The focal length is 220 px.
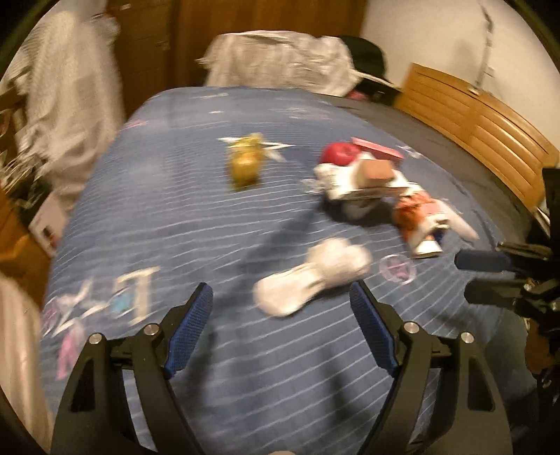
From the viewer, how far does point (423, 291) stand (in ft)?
0.65

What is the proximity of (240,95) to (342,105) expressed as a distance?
57.5 centimetres

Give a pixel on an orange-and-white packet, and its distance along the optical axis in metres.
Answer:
(419, 223), 0.230 metres

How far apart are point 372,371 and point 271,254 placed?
0.14 m

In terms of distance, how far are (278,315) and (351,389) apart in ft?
0.27

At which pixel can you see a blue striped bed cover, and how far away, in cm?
(175, 217), 22.8 cm

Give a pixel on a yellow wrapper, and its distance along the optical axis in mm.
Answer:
(245, 163), 278 mm

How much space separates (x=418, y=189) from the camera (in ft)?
0.90

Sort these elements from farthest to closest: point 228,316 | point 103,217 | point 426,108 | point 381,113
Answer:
point 426,108, point 381,113, point 103,217, point 228,316

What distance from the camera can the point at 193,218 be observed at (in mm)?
231

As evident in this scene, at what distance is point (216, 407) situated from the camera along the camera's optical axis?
102 millimetres

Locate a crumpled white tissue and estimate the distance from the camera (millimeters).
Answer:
(315,277), 166 millimeters

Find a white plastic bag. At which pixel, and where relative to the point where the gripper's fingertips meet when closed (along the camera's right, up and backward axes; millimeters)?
(280, 60), offset (-12, 1251, -1027)

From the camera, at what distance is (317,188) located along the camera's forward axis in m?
0.32

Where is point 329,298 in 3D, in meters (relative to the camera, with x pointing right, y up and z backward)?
(0.042, -0.057, -0.181)

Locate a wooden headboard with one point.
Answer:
(473, 119)

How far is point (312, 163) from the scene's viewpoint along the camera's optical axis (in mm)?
382

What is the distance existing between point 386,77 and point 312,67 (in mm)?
854

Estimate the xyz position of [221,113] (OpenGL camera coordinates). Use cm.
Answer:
(-17.8, 34.8, -54.1)

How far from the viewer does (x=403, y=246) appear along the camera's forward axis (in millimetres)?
248

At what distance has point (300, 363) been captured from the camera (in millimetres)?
136

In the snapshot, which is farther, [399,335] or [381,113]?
[381,113]
